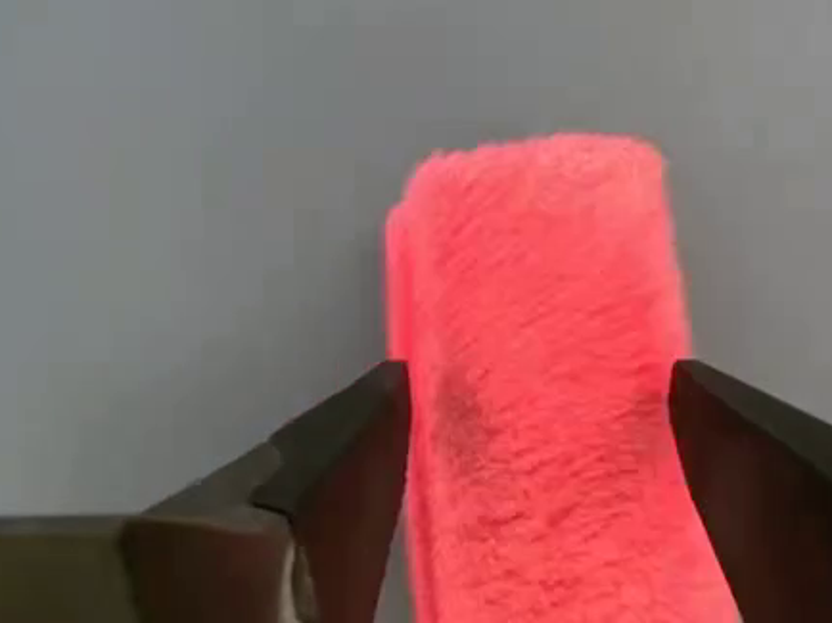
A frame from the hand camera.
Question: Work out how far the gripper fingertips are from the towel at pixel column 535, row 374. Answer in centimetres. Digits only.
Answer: 0.7

